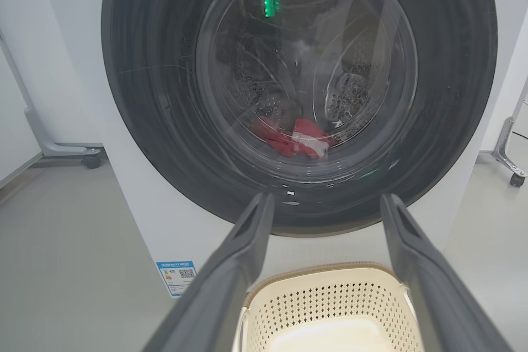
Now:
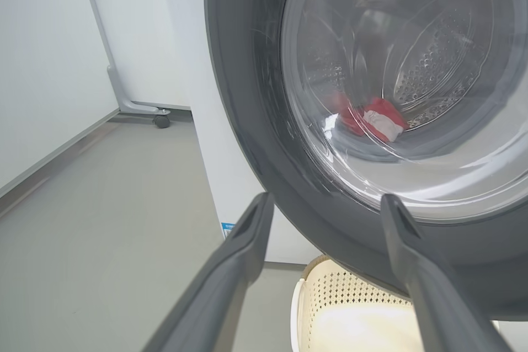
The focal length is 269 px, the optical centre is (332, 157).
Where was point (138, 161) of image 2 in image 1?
[65, 208]
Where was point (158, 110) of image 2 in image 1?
[86, 149]
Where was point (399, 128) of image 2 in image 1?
[325, 145]
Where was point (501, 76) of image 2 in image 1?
[403, 90]
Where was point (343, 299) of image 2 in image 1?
[294, 321]
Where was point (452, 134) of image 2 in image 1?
[371, 146]
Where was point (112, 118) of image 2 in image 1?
[35, 163]
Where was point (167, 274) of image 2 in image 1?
[104, 327]
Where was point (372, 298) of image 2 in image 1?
[323, 314]
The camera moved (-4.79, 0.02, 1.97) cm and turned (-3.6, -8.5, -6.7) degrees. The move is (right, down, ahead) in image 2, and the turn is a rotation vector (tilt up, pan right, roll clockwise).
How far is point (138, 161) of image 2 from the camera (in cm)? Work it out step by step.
In image 1: (65, 208)
Lens distortion: too large to triangulate
Depth by eye ~ 84.2 cm
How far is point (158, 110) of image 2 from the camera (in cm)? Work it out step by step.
In image 1: (86, 149)
Lens distortion: too large to triangulate
Depth by eye ~ 101.1 cm
